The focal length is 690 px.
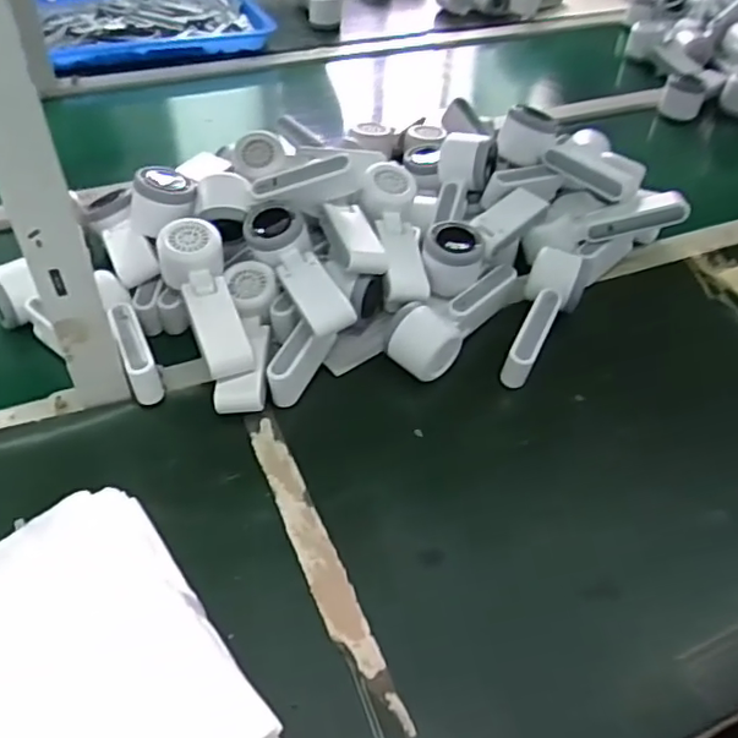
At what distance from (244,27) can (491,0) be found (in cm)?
47.2

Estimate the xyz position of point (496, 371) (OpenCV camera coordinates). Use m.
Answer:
(0.119, 0.002, 0.641)

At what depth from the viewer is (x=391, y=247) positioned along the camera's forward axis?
68.7 cm

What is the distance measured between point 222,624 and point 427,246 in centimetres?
38.4

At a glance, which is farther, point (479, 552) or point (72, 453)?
point (479, 552)

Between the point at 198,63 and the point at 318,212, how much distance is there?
61.9 cm

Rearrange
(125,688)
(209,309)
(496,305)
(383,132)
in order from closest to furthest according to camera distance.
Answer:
(125,688), (209,309), (496,305), (383,132)

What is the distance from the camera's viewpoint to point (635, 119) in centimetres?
106.3

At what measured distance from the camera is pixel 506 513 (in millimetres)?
631

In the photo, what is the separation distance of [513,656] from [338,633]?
0.834 ft

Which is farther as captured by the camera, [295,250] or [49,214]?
[295,250]

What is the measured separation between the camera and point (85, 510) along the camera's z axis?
0.475 meters

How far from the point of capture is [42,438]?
0.553m

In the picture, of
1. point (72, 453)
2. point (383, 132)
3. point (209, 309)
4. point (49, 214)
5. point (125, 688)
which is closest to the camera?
point (125, 688)

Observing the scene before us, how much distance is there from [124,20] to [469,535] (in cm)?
100.7

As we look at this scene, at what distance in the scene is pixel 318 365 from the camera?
24.73 inches

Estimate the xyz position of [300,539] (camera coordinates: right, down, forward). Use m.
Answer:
(-0.052, 0.128, 0.517)

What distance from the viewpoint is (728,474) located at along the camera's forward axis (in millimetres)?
698

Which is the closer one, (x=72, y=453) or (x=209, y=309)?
(x=72, y=453)

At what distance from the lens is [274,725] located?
0.395 meters

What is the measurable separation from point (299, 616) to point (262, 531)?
0.229 feet

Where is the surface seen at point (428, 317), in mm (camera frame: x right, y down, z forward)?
(54, -46, 617)

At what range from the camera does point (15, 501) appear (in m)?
0.513
